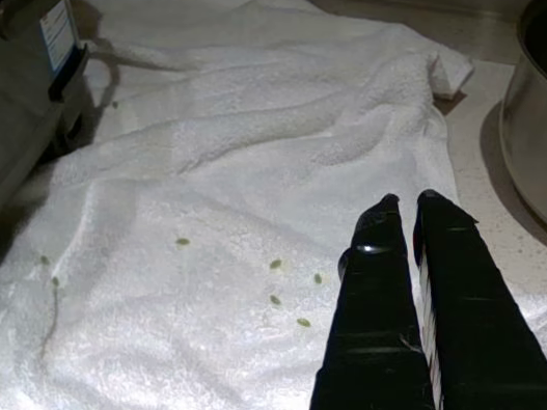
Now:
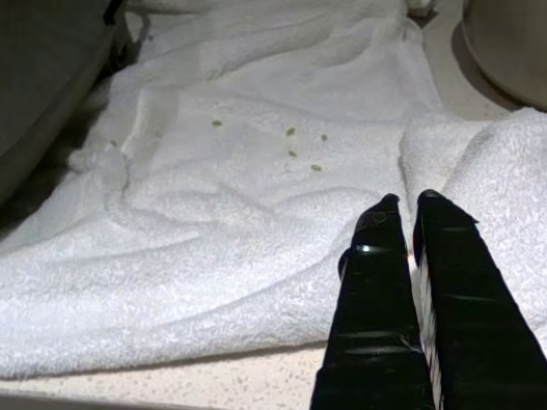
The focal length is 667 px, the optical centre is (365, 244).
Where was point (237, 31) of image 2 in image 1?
[223, 106]
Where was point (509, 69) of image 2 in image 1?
out of view
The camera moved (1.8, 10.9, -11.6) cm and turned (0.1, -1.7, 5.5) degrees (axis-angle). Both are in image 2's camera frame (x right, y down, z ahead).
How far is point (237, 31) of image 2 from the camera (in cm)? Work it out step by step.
Match in image 1: (223, 106)
Lens distortion: small
Corrected for the turn = (223, 106) rotated by (-0.1, 1.7, -5.5) degrees = (231, 121)
Parallax in y = 121 - 31 = 90 px
Pixels from centre = 121 - 244 = -123 px
Depth = (focal length · move down - pixels from centre · move ahead) / parallax = (667 · 10.9 - (-123) · (-11.6)) / 90 = (7270.3 - 1426.8) / 90 = 5843.5 / 90 = 64.9 cm
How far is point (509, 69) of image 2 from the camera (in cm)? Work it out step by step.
Match in image 1: out of view, so can't triangulate
Depth ≈ 55.7 cm
